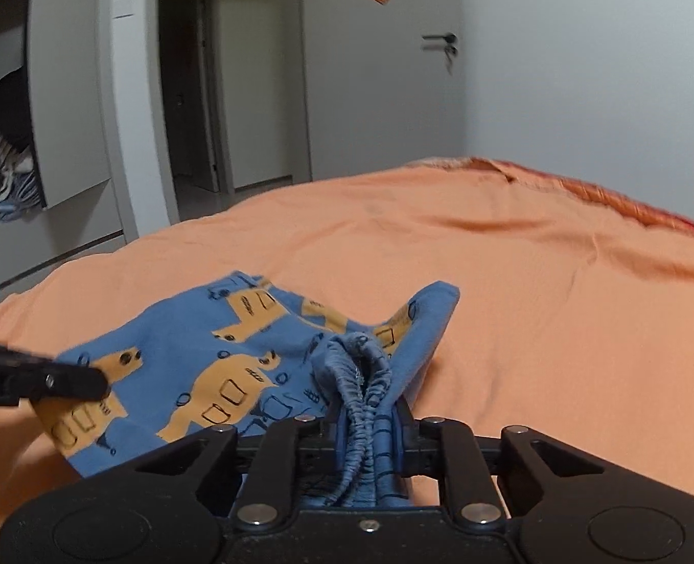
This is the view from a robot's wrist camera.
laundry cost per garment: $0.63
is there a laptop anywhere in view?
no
I need to know which of pixel <313, 30> and the bunched elastic waistband at <360, 367> is farther from the camera. Answer in a sentence.
Pixel <313, 30> is farther.
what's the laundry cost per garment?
The laundry cost is $0.63 per garment.
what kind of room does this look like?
a bedroom
If I'm looking through this camera, how far away is pixel <287, 531>? Answer in cm. Tell me briefly.
Maybe 5.0 cm.
Who is nearer to the camera, pixel <361, 294> or pixel <222, 312>? Tell me briefly.
Pixel <222, 312>, by the look of it.
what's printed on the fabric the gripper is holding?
yellow cartoon-like vehicle shapes with black outlines
distance from camera to the handle at <449, 39>? Answer in cm. Tell me briefly.
Looks like 149.4 cm.
